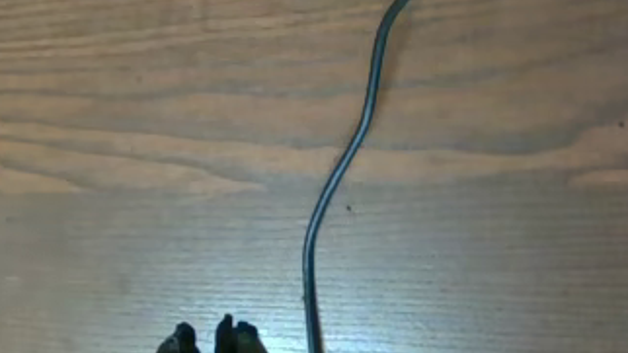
- What's the z-distance of the surface at (39, 314) from the camera? (in cm) A rough figure will do.
= 36
- What's the z-distance of the surface at (449, 318) from the camera? (in cm) A rough figure will do.
= 32
- What's the z-distance of the surface at (572, 192) from the camera? (in cm) A rough figure will do.
= 30
- What's the z-distance of the surface at (289, 121) from the camera? (in cm) A rough figure will do.
= 32
